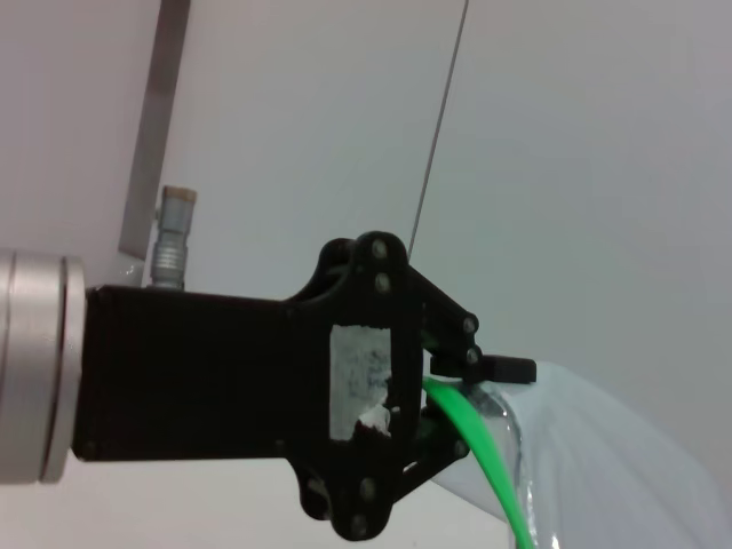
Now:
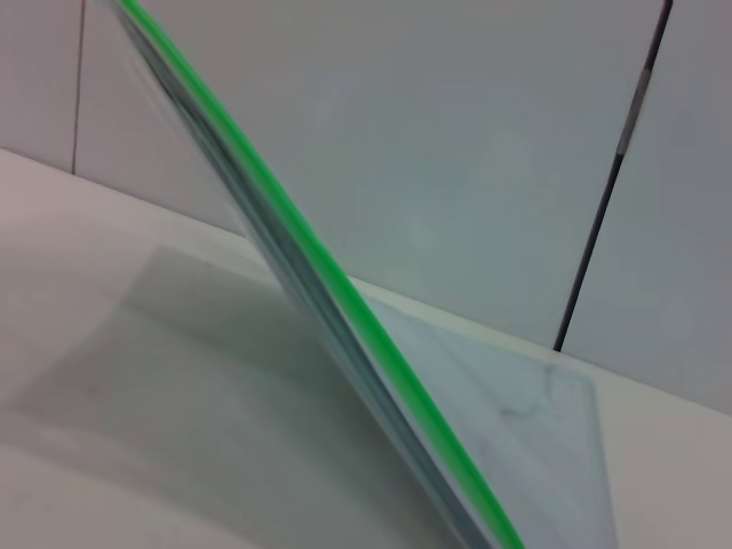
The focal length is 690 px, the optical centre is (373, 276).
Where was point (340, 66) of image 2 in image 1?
[663, 384]
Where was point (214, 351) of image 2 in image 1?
out of view
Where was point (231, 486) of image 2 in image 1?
out of view
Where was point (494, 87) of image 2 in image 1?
out of view
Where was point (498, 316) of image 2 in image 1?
out of view
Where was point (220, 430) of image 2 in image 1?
out of view
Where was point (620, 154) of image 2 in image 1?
out of view
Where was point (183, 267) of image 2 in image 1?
out of view
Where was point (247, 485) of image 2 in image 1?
out of view
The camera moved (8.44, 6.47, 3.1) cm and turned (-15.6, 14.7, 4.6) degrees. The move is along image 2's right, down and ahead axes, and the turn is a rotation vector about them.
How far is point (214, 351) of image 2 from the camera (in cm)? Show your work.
In image 1: out of view, so can't triangulate
Depth ≈ 34.6 cm
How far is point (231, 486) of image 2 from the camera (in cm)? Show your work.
In image 1: out of view, so can't triangulate
Depth ≈ 25.5 cm
